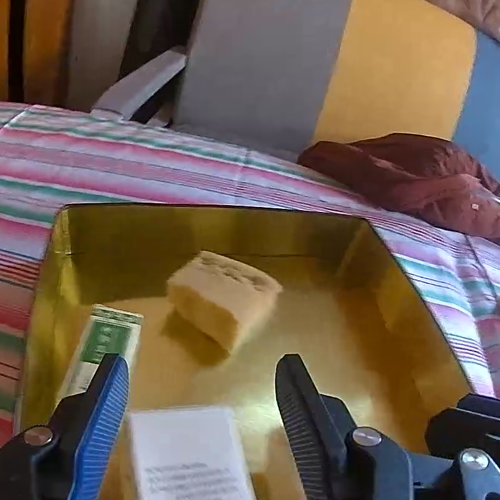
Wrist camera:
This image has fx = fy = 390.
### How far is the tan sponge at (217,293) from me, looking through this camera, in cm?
~25.8 cm

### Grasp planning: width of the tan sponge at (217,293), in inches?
~2.7 in

